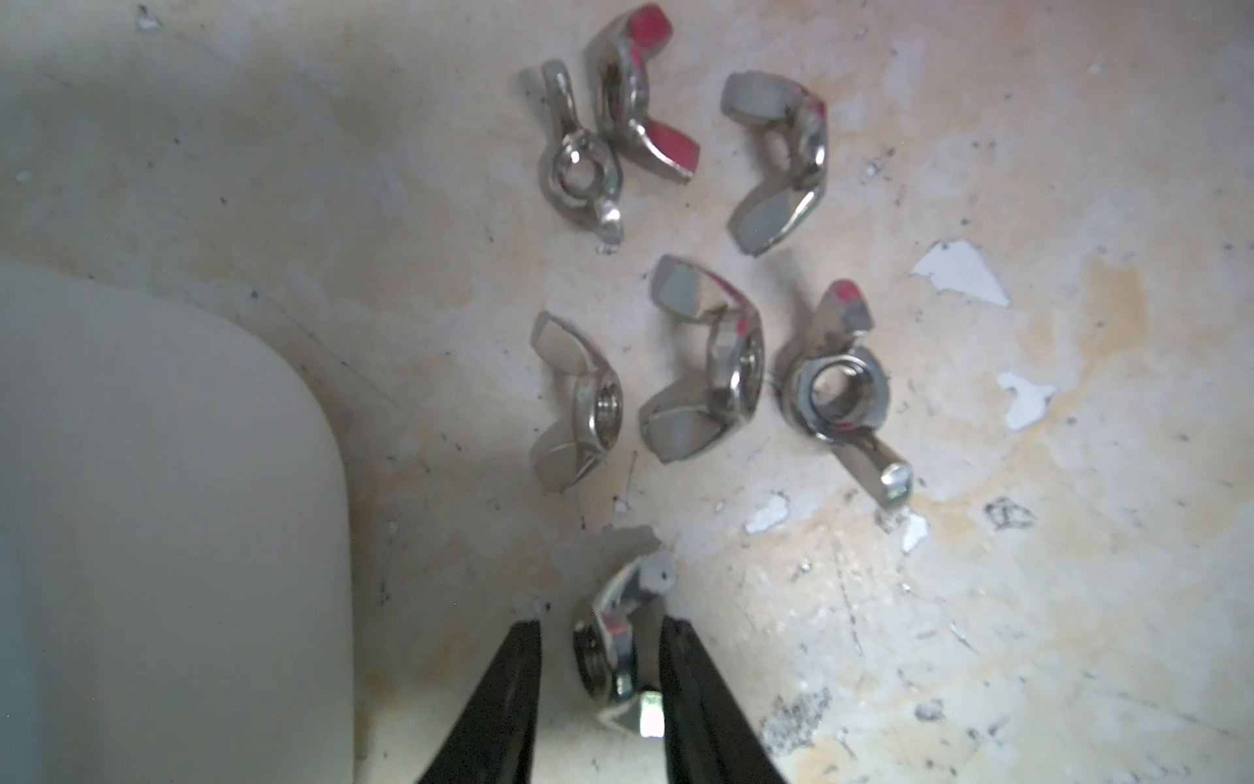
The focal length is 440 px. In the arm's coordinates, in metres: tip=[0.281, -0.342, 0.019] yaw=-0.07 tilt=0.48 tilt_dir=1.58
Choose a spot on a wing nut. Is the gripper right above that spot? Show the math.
Wing nut: pixel (621, 652)
Going straight down, the gripper lands at: (612, 640)
Gap right in the image ≈ 0.002 m
Gap up in the image ≈ 0.002 m
Image right, in the arm's axes = (cos(yaw), sin(yaw)) = (cos(-0.07), sin(-0.07)) = (0.998, -0.070)
Image up, in the arm's axes = (-sin(yaw), cos(yaw)) = (0.070, 0.998)
Move = gap right * image right + gap up * image up = 0.002 * (0.998, -0.070) + 0.002 * (0.070, 0.998) = (0.002, 0.002) m
New position = tip + move = (0.281, -0.342) + (0.002, 0.002) = (0.283, -0.340) m
Distance to move = sqrt(0.002^2 + 0.002^2) = 0.003 m
Lined up (within 0.02 m)? 0.003 < 0.02, so yes
